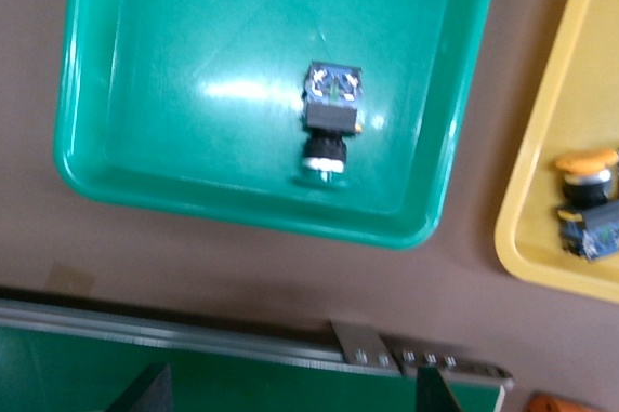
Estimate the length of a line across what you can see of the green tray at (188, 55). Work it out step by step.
True size: about 25.4 cm
Opposite edges: (62, 70), (464, 107)
Size in pixels = sqrt((464 - 62)^2 + (107 - 70)^2) = 404 px
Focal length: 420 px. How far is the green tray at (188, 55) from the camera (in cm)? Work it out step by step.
Depth = focal length * true size / size in pixels = 420 * 25.4 / 404 = 26.4 cm
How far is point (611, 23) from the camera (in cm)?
30.8
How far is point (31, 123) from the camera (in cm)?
27.2
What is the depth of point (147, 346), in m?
0.235
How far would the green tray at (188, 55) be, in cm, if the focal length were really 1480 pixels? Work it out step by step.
Depth = focal length * true size / size in pixels = 1480 * 25.4 / 404 = 93.0 cm
